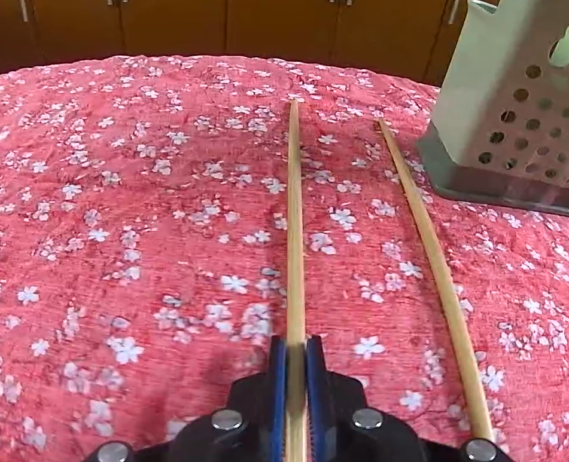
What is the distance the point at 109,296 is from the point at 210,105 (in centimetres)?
14.9

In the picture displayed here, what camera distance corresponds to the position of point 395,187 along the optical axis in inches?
7.69

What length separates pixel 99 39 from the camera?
1093 mm

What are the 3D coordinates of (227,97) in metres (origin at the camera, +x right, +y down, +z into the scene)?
(-0.040, -0.093, 0.242)

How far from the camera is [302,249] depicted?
159 millimetres

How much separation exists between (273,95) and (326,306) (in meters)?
0.167

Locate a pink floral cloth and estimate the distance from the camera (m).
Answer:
(56, 228), 0.155 m

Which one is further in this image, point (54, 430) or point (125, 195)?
point (125, 195)

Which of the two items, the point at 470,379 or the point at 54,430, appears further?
the point at 470,379

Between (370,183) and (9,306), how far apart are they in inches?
7.45

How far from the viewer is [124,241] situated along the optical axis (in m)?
0.154

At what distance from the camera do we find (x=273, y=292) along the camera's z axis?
5.65 inches

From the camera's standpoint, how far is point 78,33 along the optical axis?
105.6cm

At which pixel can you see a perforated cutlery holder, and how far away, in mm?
[552, 108], 145 mm

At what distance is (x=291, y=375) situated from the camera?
11.7 cm

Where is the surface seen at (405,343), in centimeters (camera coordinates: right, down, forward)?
(4.7, 4.3, 13.3)

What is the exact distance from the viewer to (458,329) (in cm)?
13.4

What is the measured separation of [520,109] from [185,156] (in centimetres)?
17.8

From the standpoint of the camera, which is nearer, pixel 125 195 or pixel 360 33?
pixel 125 195
